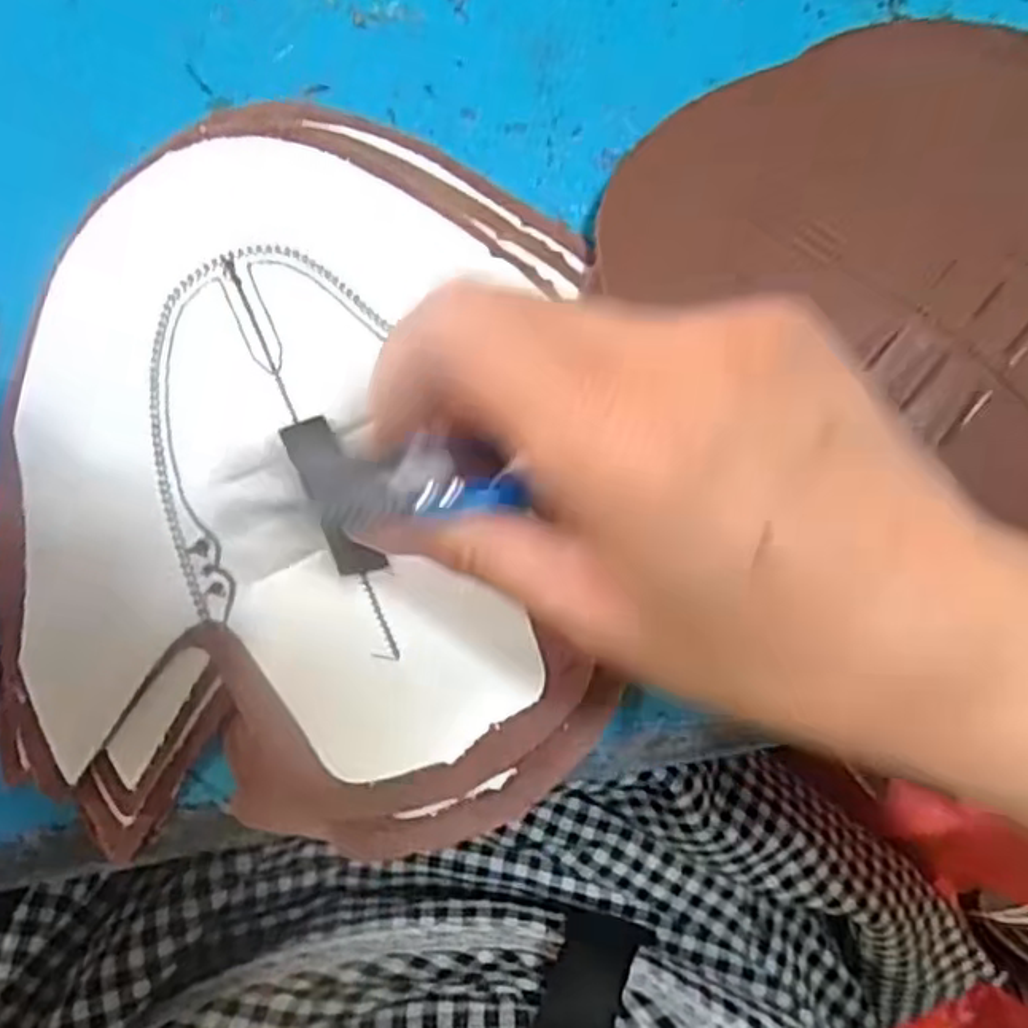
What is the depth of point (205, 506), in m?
0.231
